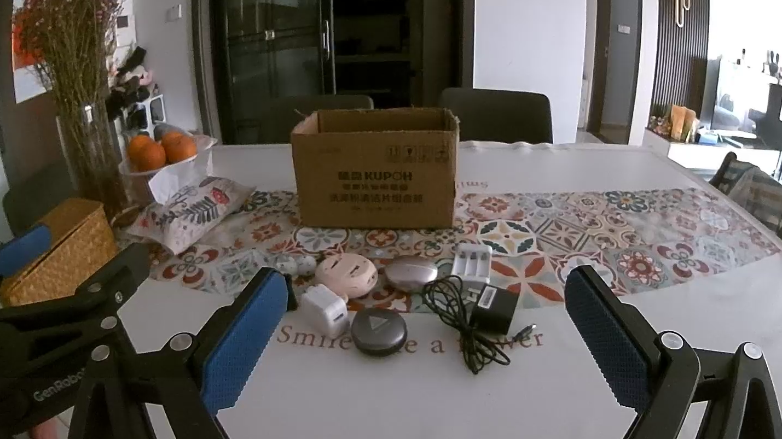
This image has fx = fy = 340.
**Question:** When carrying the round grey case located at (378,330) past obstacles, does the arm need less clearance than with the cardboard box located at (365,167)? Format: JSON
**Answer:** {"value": "yes"}

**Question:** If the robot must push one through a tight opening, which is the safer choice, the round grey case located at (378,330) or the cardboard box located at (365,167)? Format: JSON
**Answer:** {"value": "the round grey case"}

